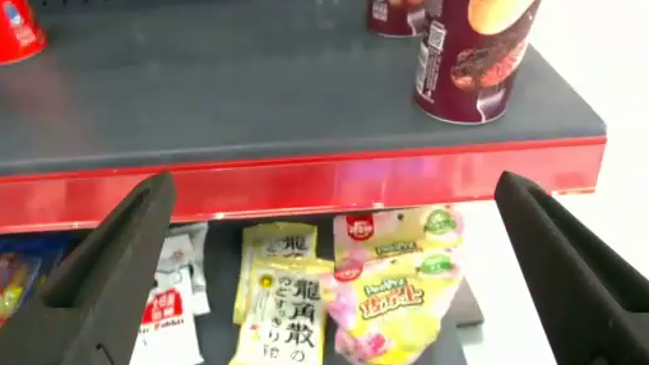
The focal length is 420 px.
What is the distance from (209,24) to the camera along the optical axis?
1.477 feet

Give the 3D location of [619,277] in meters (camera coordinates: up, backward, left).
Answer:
(-0.020, -0.090, -0.062)

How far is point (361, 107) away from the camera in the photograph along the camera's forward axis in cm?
31.4

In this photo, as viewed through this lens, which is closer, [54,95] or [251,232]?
[54,95]

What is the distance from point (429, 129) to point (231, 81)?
0.169 m

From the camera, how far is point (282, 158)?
0.275 m

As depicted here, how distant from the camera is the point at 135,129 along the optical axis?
30.2 centimetres

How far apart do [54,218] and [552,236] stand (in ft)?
0.970

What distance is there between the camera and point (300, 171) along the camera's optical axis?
27.6cm

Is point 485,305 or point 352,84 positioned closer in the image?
point 352,84

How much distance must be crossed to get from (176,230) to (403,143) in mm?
545

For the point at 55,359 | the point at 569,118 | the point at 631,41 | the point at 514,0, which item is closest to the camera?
the point at 55,359

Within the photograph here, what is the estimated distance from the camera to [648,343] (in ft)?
0.243

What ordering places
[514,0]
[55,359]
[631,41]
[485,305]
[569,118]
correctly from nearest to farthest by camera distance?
[55,359] → [514,0] → [569,118] → [485,305] → [631,41]

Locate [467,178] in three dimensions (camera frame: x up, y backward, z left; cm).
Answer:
(0.3, -29.1, -9.7)

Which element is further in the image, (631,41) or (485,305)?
(631,41)

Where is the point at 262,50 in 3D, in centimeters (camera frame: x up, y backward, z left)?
(12.3, -39.5, 5.8)

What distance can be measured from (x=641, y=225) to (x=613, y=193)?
147 millimetres

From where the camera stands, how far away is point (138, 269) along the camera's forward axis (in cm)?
9.8

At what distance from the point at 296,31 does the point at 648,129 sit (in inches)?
78.29

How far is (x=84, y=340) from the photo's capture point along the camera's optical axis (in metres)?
0.072

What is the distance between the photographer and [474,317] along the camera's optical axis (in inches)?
47.46

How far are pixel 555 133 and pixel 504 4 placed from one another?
0.318 feet
